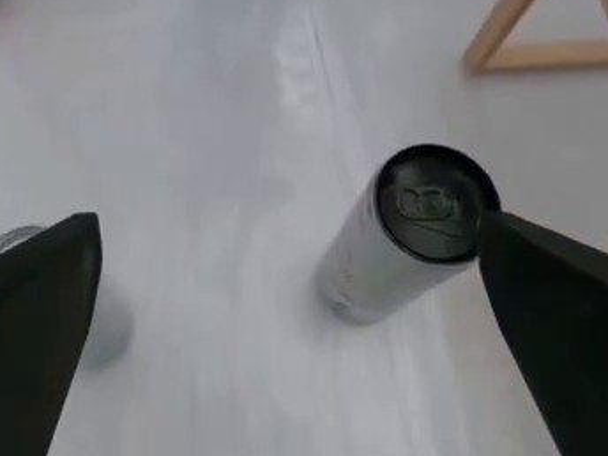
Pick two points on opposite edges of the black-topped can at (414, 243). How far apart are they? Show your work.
Actual span ≈ 5.0 cm
Edges: (357, 203), (455, 273)
Apparent span = √((455 - 357)² + (273 - 203)²) = 120 px
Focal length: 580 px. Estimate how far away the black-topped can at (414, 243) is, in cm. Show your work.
Distance from the camera = focal length · actual span / apparent span = 580 · 5.0 / 120 = 24.2 cm
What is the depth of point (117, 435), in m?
0.345
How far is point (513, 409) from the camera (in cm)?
35.4
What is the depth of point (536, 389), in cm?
9.1
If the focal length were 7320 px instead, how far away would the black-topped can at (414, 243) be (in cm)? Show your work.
Distance from the camera = focal length · actual span / apparent span = 7320 · 5.0 / 120 = 305.0 cm
